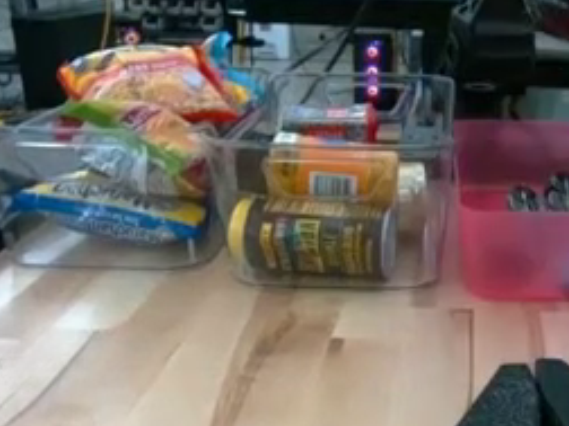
the spot at [457, 264] camera depth (inches) = 21.1
the spot at [91, 170] camera distance (inches) = 22.6
depth at the spot at [127, 107] (inches) = 23.0
distant one of the spot at [556, 300], the spot at [418, 388] = spot at [556, 300]
the spot at [14, 68] observed depth (inches) = 195.4
